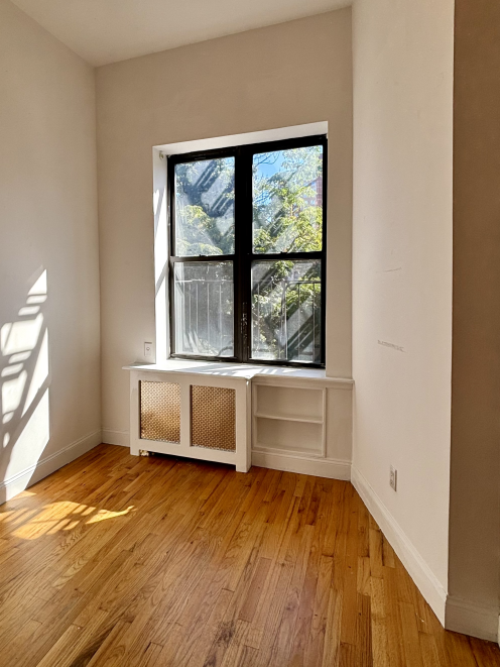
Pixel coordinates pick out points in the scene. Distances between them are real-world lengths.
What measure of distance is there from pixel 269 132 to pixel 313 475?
2337 millimetres

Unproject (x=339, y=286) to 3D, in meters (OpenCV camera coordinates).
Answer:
(0.56, -0.32, 2.80)

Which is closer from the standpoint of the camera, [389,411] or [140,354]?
[389,411]

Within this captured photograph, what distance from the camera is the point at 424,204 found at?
1.79 meters

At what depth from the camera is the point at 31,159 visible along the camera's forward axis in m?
2.48

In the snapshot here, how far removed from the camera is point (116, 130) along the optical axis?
3068 mm

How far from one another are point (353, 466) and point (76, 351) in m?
2.08

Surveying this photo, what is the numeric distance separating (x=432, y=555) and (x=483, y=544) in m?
0.22

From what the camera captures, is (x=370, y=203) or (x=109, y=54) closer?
(x=370, y=203)

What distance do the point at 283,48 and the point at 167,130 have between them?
3.15 feet

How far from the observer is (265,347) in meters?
3.19

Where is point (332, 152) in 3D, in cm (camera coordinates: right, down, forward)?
(51, -117, 268)

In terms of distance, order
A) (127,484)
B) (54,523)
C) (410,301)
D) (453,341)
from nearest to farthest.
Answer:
(453,341) → (410,301) → (54,523) → (127,484)

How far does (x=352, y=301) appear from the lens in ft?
9.07

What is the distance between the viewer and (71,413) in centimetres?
302

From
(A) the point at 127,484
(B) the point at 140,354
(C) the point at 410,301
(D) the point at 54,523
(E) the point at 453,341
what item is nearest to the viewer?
(E) the point at 453,341

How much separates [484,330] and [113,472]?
2.40 meters

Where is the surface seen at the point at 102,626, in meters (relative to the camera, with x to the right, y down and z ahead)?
(-0.57, 1.10, 1.64)

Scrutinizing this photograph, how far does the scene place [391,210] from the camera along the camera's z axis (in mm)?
2088

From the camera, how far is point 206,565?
202cm

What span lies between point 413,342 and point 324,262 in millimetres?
1187

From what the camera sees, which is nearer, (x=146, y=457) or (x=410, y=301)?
(x=410, y=301)

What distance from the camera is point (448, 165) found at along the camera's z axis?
1.60 meters
